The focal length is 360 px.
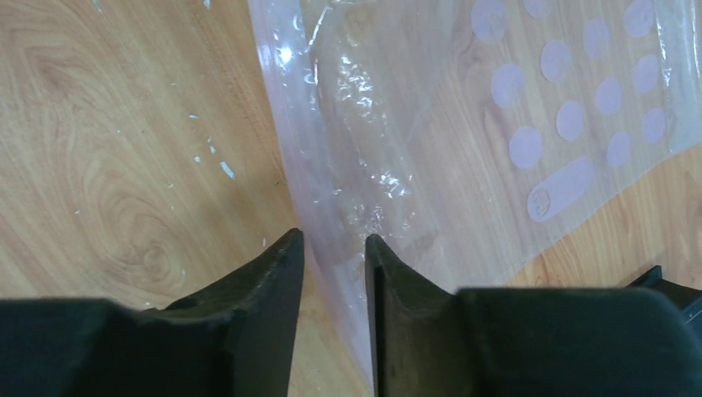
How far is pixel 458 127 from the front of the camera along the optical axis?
20.3 cm

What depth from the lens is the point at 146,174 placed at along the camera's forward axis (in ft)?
0.486

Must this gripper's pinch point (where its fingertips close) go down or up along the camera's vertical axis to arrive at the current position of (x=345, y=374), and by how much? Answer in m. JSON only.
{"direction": "down", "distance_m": 0.081}

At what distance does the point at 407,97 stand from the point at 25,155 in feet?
0.549

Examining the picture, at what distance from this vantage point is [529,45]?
0.213 metres

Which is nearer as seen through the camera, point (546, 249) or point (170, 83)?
point (170, 83)

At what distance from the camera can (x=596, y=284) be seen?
0.892 feet

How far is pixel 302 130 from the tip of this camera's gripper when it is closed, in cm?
5.6

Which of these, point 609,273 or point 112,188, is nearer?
point 112,188

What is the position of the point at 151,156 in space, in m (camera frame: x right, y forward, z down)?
(-0.082, 0.148, -0.017)

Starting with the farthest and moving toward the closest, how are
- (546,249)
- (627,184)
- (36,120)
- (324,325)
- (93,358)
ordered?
(627,184)
(546,249)
(324,325)
(36,120)
(93,358)

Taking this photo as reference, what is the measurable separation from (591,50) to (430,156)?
0.464 feet

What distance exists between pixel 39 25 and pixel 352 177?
0.138 m

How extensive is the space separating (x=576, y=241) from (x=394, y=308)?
239 millimetres

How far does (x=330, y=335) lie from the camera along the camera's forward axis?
191 millimetres

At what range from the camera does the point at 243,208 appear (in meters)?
0.165

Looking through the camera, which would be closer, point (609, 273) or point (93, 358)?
point (93, 358)

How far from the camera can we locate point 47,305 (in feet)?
0.109

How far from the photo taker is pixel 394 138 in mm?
188

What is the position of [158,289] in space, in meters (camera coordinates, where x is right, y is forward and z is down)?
(-0.083, 0.156, 0.041)

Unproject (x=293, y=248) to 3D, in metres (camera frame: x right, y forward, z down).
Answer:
(-0.019, 0.124, 0.018)

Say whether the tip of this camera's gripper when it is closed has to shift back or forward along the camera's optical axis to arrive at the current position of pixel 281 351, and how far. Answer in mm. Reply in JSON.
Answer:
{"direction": "back", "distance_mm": 47}

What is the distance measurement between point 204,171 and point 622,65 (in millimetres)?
283

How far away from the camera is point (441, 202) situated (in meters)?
0.205

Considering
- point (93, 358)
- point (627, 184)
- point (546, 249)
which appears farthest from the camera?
point (627, 184)

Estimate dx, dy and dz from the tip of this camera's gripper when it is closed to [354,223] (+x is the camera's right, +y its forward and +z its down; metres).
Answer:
(0.010, 0.037, -0.004)

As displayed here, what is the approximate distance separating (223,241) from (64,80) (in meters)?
0.088
